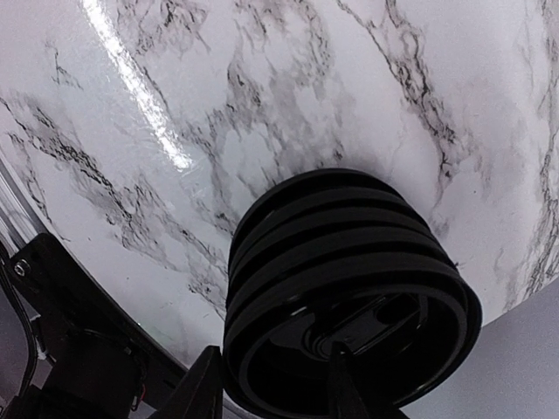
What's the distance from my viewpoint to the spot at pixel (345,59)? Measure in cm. I'd estimate 11.4 cm.
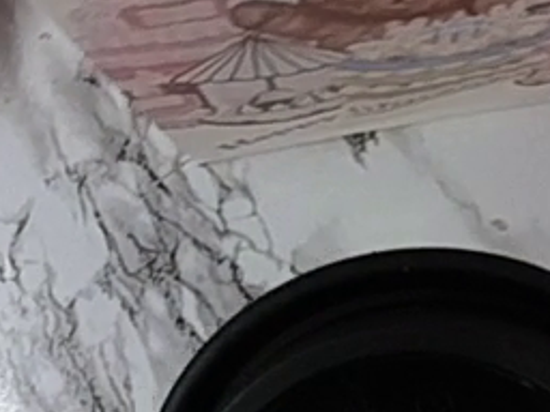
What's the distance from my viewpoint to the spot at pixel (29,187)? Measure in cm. I'd estimate 28.9 cm.
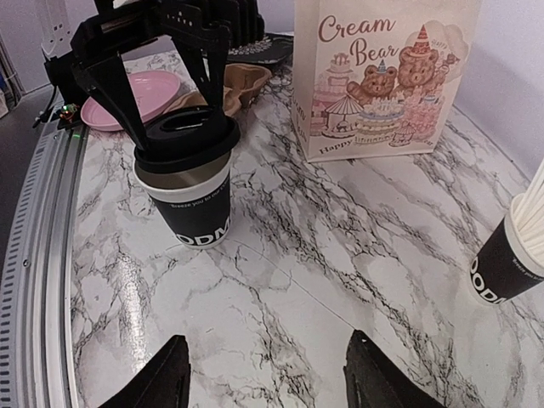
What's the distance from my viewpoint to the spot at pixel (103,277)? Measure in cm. I'd estimate 28.3 cm.
